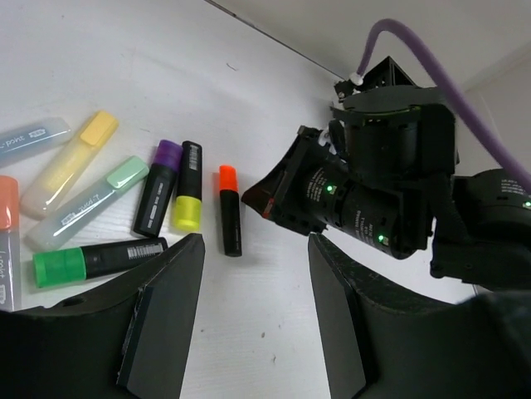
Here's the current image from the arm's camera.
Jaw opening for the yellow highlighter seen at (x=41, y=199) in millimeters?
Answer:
24
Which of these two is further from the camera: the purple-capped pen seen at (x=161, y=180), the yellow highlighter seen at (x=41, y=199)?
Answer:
purple-capped pen
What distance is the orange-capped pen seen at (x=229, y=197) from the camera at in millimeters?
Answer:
364
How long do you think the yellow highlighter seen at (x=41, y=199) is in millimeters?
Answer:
118
